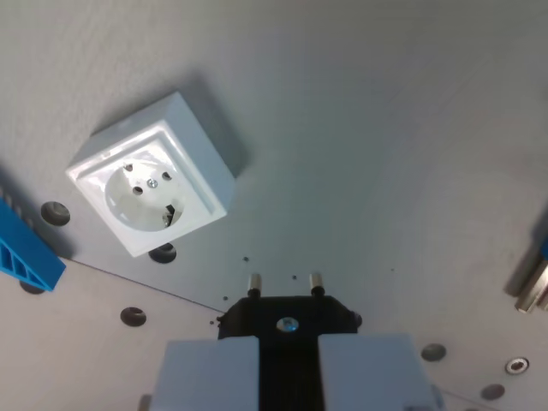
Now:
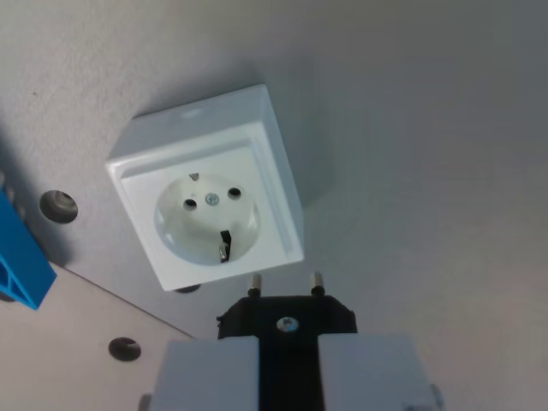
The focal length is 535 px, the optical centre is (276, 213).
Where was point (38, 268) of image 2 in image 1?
[49, 262]
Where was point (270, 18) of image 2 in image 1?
[166, 41]
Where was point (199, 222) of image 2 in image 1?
[148, 202]
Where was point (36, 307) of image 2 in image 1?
[51, 290]
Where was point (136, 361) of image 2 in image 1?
[144, 325]
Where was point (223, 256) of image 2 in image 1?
[166, 223]
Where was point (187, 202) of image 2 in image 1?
[135, 189]
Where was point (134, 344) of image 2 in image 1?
[141, 313]
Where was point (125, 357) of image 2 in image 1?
[135, 323]
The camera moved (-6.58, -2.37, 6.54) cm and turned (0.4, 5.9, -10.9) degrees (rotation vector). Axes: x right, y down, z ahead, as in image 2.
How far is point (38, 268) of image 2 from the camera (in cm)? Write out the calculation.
In image 1: (49, 262)
Lens distortion: small
Without the rotation = (49, 262) rotated by (-0.4, -5.9, 10.9) degrees = (-25, 217)
Parallax in x = -25 − 38 = -63 px
Pixels from centre = -25 − 276 = -301 px
Depth = (focal length × move right − pixels from centre × move ahead) ÷ parallax = (535 × (-6.58) − (-301) × 6.54) ÷ (-63) = (-3520.3 − (-1968.54)) ÷ (-63) = -1551.76 ÷ (-63) = 24.6 cm
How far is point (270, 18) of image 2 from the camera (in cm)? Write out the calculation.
In image 1: (166, 41)
Lens distortion: small
Without the rotation = (166, 41) rotated by (-0.4, -5.9, 10.9) degrees = (143, 18)
Parallax in x = 143 − 270 = -127 px
Pixels from centre = 143 − 276 = -133 px
Depth = (focal length × move right − pixels from centre × move ahead) ÷ parallax = (535 × (-6.58) − (-133) × 6.54) ÷ (-127) = (-3520.3 − (-869.82)) ÷ (-127) = -2650.48 ÷ (-127) = 20.9 cm
